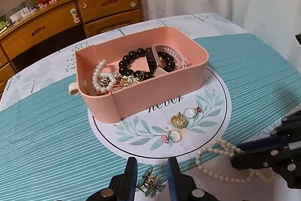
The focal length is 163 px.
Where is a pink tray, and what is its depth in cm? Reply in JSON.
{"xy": [158, 93], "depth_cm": 19.5}
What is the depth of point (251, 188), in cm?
14.0
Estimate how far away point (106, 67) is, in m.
0.267
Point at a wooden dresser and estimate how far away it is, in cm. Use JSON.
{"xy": [58, 21], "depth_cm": 63.9}
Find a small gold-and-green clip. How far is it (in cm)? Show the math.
Location: (150, 183)
Edges: (142, 192), (158, 176)
Span in pixels = √((158 - 142)² + (192 - 176)²) = 23 px
Actual span ≈ 2.3 cm
Distance = focal length · actual span / span in pixels = 163 · 2.3 / 23 = 16.3 cm
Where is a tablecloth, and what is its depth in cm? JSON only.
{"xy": [45, 143], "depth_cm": 19.2}
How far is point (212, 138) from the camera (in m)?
0.178
